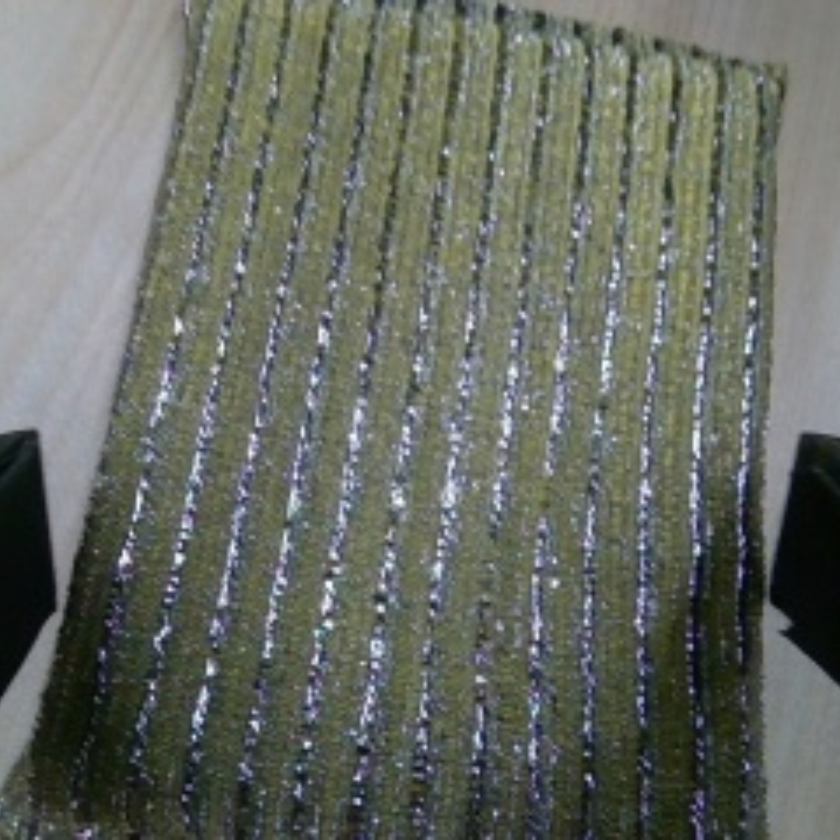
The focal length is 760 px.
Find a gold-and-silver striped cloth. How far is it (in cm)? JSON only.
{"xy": [411, 638], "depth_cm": 9.1}
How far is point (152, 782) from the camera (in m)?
0.087
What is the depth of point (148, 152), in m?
0.120
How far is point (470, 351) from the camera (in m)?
0.098
